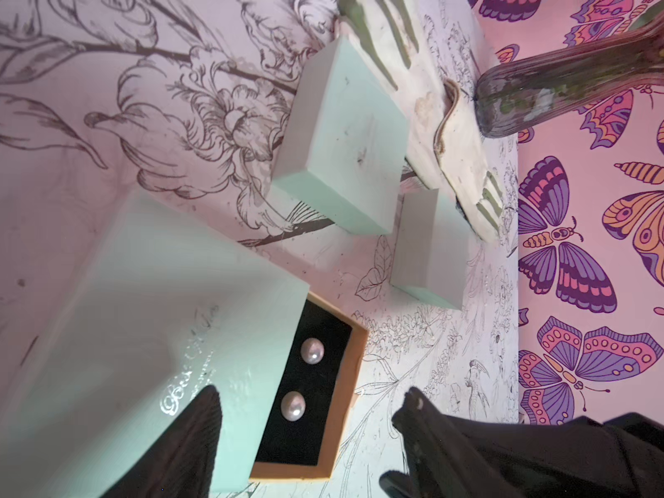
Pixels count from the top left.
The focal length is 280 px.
<question>What's the gripper-frame vertical offset between the gripper's line and the jewelry box at 134,344?</question>
<answer>15 millimetres up</answer>
<question>In gripper-forward terms, how far away is the jewelry box at 134,344 from the tips?</question>
<answer>roughly 10 millimetres</answer>
<question>Does the jewelry box at 134,344 lie left or right of the jaws?</question>
<answer>left</answer>
